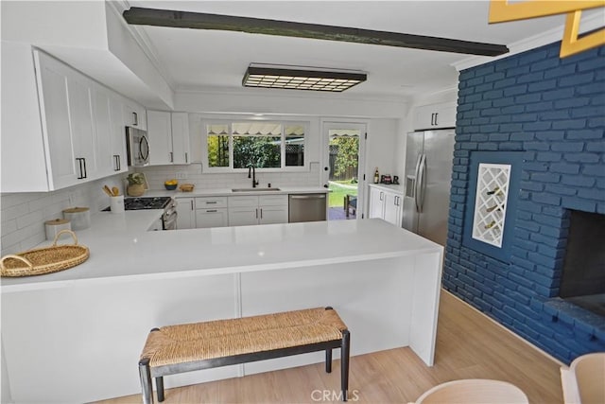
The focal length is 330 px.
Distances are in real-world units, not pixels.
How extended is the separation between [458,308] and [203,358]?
8.20 feet

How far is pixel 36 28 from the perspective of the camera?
1.67 meters

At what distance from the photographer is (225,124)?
528cm

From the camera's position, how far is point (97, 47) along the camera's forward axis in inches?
69.9

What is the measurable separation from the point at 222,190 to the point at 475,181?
3.50 m

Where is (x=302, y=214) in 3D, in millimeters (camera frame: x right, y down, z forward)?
(-7, 192, 5137)

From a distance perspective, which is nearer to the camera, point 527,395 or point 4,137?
point 4,137

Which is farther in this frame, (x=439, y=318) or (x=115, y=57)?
(x=439, y=318)

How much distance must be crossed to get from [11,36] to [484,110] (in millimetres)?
3381

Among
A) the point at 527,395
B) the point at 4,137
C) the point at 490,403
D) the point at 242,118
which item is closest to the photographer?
the point at 490,403

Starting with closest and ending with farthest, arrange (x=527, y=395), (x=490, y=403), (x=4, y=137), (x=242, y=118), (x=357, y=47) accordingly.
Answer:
(x=490, y=403) < (x=4, y=137) < (x=527, y=395) < (x=357, y=47) < (x=242, y=118)

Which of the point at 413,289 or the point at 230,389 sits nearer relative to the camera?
the point at 230,389

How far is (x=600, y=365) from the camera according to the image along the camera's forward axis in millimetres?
1140

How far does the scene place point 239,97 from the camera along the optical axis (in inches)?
187

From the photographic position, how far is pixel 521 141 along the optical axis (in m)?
2.62

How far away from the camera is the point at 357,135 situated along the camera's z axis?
5.83 m

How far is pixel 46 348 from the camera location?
1837 millimetres

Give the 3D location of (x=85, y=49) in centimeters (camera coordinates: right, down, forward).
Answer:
(-117, -82, 177)

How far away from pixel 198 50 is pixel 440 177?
3093 mm

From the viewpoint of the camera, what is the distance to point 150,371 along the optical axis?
5.21 ft

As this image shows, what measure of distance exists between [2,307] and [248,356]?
4.33ft

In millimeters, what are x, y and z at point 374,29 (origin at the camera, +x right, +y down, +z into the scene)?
(520, -1236, 2359)

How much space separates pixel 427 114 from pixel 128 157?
12.7 ft
